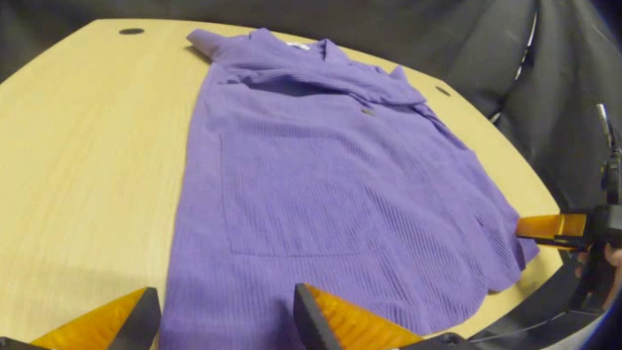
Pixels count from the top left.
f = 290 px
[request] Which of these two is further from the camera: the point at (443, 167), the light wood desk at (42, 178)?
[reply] The point at (443, 167) is the more distant one.
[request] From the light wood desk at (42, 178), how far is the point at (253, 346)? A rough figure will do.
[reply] Roughly 23 centimetres in a straight line.
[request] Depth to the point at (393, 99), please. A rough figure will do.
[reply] 49 centimetres from the camera.
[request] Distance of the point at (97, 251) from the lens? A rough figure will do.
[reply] It's 15 centimetres away.
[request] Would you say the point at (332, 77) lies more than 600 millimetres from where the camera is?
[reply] No
